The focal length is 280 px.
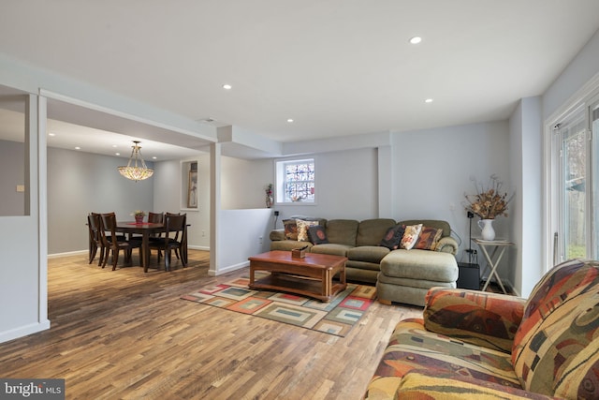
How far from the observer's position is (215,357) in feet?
7.22

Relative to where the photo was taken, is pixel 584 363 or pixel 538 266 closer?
pixel 584 363

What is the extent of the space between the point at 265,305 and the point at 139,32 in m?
2.83

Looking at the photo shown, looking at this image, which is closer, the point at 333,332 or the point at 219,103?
the point at 333,332

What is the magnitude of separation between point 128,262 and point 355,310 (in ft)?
15.2

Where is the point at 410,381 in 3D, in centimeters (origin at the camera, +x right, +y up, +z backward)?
(33, -54, -84)

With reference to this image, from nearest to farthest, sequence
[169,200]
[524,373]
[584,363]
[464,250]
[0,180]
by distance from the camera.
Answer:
[584,363], [524,373], [464,250], [0,180], [169,200]

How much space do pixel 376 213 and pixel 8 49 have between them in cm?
493

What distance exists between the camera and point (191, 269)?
16.7 ft

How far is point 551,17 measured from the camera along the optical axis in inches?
73.9

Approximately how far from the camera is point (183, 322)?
9.24 feet

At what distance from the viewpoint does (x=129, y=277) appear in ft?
14.7

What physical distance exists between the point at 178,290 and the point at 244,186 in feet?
10.6

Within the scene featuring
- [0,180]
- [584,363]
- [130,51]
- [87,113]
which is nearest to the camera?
[584,363]

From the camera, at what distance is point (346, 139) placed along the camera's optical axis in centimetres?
524

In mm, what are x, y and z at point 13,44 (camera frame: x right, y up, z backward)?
(-2249, 1222, -2217)

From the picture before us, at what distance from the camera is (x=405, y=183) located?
16.0ft

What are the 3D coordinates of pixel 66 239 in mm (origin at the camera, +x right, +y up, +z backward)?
(-5188, -877, -6285)

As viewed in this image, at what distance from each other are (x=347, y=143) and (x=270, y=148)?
150 cm

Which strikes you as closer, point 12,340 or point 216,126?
point 12,340

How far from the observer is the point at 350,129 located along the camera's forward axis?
4793 mm

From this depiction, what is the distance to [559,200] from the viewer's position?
116 inches

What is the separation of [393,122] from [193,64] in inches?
119
